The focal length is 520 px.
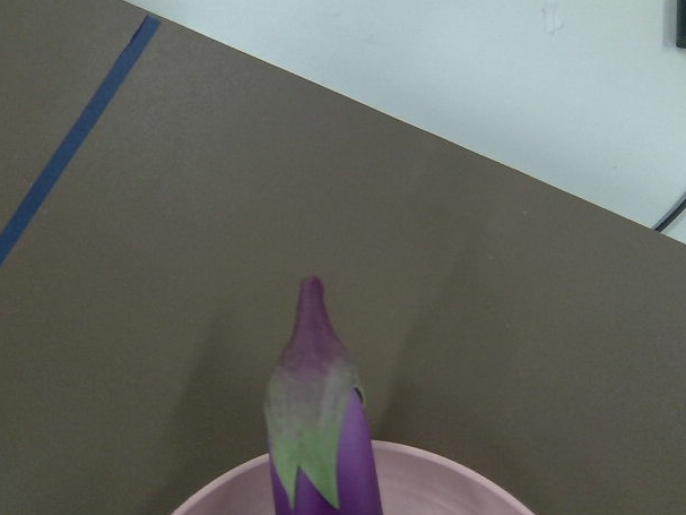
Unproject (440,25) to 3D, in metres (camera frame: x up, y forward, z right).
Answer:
(0.164, 0.372, 0.069)

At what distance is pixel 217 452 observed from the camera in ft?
0.772

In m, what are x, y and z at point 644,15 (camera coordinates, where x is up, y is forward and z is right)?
(0.167, 0.361, 0.208)

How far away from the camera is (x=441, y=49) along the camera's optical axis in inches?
14.45

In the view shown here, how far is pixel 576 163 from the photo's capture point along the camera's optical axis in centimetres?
33.9

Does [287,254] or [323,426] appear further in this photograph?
[287,254]

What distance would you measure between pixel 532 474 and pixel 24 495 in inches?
8.98

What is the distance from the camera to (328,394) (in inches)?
5.15

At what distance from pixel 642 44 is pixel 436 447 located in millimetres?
307

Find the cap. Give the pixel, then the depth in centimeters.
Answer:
(312, 423), 12.8 centimeters

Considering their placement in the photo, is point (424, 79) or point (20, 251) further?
point (424, 79)

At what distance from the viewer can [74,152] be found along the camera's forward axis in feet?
0.902

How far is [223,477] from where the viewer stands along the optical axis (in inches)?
7.89

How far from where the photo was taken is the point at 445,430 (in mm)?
230

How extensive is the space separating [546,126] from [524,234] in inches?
5.29

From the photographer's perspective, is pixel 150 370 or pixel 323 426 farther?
pixel 150 370

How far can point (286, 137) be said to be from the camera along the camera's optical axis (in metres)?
0.268

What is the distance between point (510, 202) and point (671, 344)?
9.4cm
